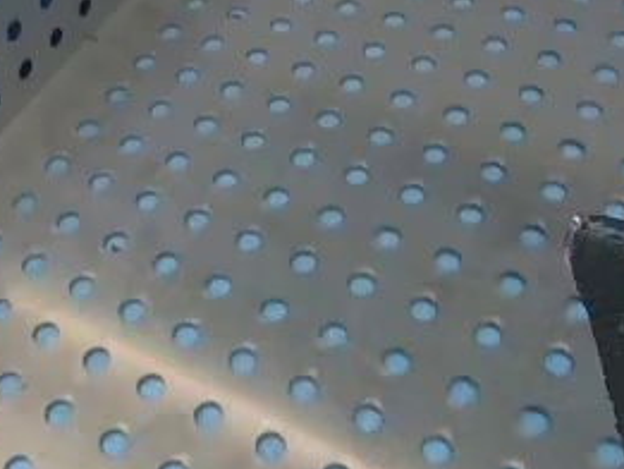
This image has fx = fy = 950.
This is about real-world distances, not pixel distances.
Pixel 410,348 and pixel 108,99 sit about 128mm from each other.
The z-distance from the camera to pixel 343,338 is 241mm.
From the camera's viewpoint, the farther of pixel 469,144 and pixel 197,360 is pixel 469,144.
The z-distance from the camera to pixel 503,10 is 319mm.
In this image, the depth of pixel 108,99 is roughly 298mm.
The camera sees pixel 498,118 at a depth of 288mm.
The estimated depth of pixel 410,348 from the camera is 238mm.
